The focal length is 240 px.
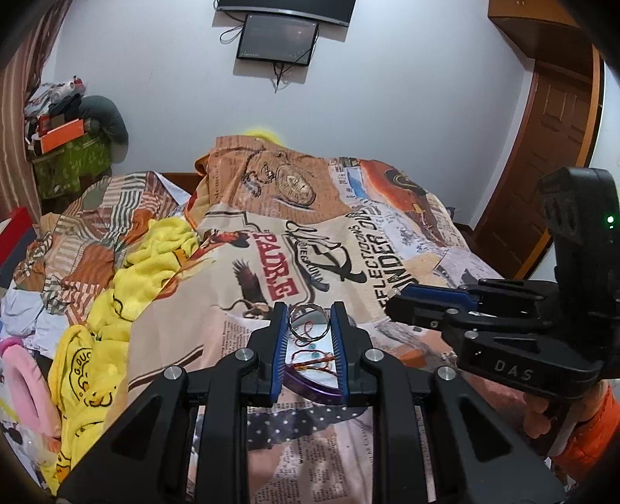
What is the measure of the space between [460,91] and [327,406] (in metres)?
1.97

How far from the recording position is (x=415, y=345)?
225mm

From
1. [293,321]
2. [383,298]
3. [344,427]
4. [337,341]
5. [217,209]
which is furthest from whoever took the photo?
[217,209]

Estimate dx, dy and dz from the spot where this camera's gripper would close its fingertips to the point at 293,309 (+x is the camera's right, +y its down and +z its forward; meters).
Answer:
(-0.021, 0.037, 0.150)

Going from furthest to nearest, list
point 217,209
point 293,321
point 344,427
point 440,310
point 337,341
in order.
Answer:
1. point 217,209
2. point 293,321
3. point 344,427
4. point 440,310
5. point 337,341

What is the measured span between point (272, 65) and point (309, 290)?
1.31 metres

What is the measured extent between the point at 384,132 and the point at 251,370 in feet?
5.34

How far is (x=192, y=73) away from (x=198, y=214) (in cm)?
106.7

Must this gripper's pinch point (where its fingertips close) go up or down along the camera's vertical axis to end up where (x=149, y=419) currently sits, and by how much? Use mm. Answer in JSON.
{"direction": "down", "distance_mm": 17}

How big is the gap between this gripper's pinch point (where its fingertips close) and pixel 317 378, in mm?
99

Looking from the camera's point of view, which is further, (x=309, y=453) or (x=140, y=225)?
(x=140, y=225)

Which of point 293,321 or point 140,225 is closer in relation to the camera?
point 293,321

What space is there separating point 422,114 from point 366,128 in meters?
0.44

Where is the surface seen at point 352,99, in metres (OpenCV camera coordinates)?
(0.249, -0.914, 1.219)

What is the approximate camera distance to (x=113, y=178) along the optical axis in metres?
0.71

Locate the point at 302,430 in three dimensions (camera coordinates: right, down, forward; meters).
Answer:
(-0.008, 0.158, 0.166)

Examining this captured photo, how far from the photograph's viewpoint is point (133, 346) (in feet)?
0.71

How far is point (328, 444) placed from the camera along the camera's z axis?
0.16 meters

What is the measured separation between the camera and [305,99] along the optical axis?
3.908 feet

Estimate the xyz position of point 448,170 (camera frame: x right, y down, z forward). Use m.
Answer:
(1.117, -0.647, 1.625)

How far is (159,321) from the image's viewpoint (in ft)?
0.77

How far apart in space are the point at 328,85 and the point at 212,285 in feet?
4.45

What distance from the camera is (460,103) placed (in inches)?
49.37

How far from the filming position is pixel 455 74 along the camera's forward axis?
110.3 cm

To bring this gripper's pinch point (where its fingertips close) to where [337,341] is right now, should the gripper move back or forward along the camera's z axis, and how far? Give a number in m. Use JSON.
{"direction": "back", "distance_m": 0.034}

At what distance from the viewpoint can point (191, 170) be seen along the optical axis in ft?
4.36

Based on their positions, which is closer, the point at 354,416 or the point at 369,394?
the point at 369,394
